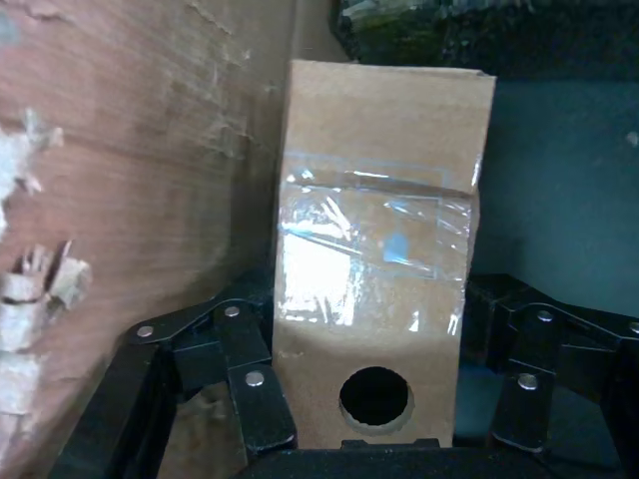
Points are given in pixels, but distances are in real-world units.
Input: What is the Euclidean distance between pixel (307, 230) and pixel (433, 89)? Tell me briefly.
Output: Straight line: 0.051 meters.
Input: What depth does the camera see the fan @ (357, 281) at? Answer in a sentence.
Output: I can't tell, because I don't see any fan.
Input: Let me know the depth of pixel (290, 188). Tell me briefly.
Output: Roughly 0.121 meters from the viewpoint.
